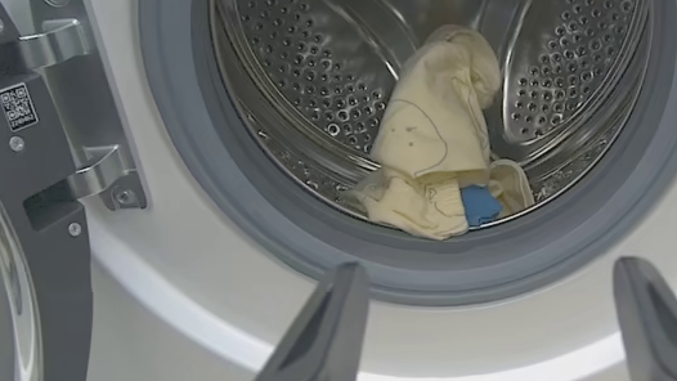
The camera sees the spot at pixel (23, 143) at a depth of 30 cm.
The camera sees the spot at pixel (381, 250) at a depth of 41 cm.
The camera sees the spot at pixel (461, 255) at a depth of 41 cm.
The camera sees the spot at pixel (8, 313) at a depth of 29 cm.
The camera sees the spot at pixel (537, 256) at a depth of 38 cm.
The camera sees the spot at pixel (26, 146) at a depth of 31 cm.
